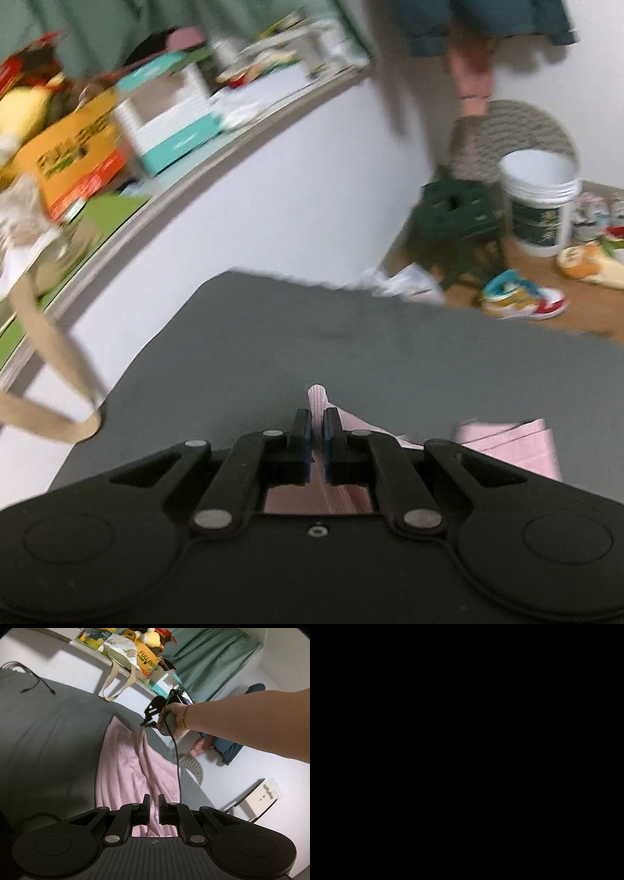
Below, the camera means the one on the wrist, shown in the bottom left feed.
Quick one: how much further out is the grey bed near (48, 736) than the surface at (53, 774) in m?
0.031 m.

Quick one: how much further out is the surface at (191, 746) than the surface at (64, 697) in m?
1.462 m.

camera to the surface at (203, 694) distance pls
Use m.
1.247 m.

